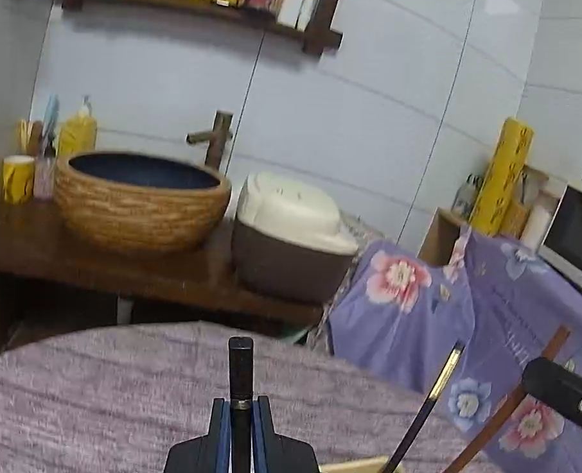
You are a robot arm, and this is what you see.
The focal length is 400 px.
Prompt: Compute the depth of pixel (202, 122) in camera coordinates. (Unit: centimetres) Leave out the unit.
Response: 104.0

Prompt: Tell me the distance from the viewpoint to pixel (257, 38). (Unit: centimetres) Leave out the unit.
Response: 99.0

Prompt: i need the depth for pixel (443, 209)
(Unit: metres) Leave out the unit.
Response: 1.274

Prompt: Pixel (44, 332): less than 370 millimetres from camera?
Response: No

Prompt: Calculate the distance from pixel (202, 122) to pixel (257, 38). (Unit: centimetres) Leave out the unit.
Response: 28.3

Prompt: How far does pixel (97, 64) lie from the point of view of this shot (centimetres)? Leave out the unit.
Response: 91.3

